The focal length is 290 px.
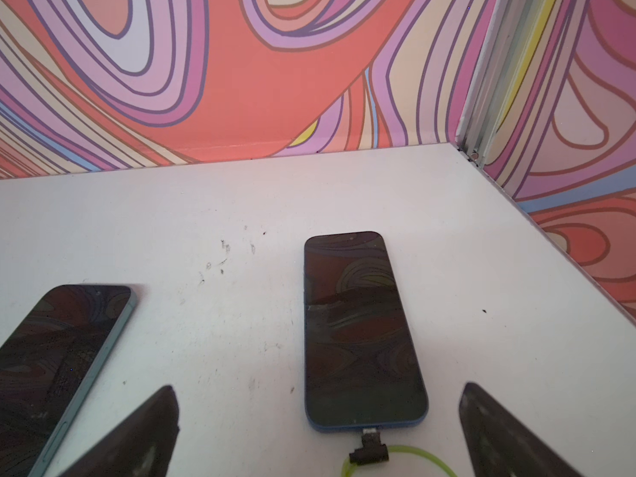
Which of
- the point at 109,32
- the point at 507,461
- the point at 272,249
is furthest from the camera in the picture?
the point at 109,32

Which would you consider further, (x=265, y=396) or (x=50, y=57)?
(x=50, y=57)

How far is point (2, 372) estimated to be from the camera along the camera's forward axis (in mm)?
187

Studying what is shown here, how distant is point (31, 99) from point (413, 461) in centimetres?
52.4

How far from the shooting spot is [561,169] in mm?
305

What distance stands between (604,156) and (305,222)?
283 millimetres

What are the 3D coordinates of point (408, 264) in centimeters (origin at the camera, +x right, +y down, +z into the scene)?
(7.9, 2.1, 25.1)

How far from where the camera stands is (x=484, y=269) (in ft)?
0.805

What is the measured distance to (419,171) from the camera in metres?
0.362

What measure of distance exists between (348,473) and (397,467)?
2.6 centimetres

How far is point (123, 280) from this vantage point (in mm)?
249

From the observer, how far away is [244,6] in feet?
1.063

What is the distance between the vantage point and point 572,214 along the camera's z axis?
297 mm

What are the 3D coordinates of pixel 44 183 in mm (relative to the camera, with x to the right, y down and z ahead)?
(-341, -64, 362)

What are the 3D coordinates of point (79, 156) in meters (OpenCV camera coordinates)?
(-0.329, -0.106, 0.400)

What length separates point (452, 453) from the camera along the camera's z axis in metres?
0.156

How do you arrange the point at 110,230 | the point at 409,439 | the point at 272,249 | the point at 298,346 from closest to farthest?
1. the point at 409,439
2. the point at 298,346
3. the point at 272,249
4. the point at 110,230

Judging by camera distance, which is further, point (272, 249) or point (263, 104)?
point (263, 104)

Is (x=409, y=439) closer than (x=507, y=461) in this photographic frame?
No

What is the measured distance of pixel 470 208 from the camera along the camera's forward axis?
0.306 m

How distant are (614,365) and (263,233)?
278mm

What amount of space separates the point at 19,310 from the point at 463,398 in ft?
1.028

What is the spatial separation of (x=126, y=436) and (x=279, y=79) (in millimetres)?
384
